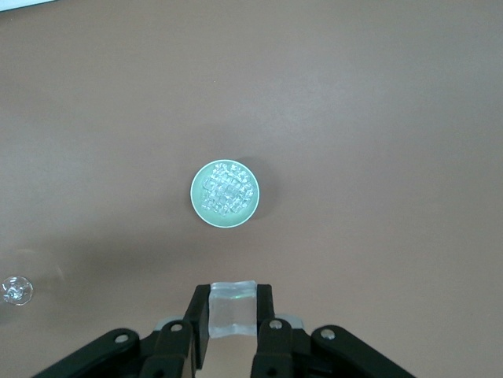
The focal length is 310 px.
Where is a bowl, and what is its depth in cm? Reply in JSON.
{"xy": [195, 189], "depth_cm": 60.5}
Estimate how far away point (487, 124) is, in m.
0.618
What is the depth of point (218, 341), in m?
0.697
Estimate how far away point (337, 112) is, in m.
0.621
